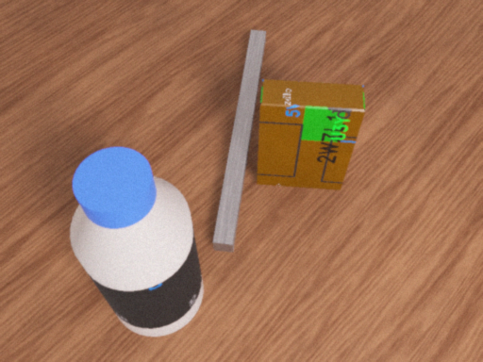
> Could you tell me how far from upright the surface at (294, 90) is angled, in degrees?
90
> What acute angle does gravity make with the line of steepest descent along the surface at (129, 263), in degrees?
30
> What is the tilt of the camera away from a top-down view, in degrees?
33
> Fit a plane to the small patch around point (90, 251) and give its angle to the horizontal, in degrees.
60
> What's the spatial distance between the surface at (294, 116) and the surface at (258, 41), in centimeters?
14
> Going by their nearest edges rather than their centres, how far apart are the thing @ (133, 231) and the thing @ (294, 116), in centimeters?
7
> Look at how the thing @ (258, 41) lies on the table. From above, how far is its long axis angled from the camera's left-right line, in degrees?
82
